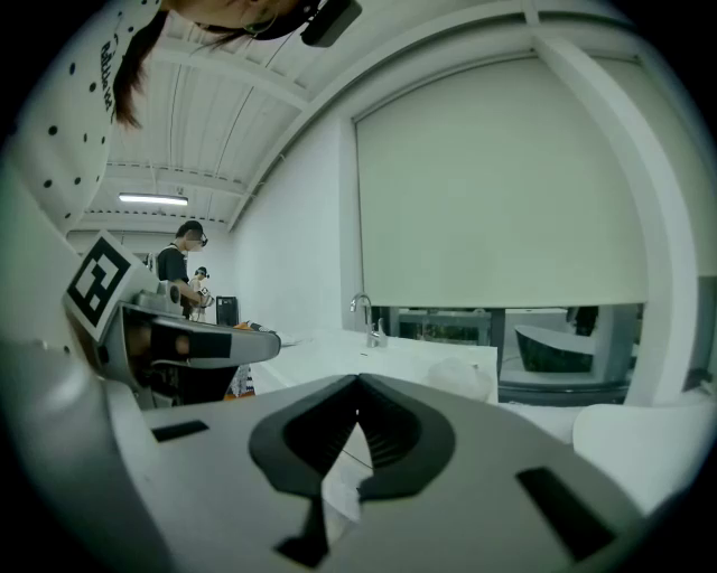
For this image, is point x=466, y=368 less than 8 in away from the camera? no
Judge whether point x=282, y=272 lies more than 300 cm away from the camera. no
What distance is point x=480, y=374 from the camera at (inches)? 12.9 in
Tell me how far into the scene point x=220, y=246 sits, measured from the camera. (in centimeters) 342.3 cm
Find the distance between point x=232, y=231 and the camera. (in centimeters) 362.9 cm
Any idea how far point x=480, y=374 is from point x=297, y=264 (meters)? 1.334 m
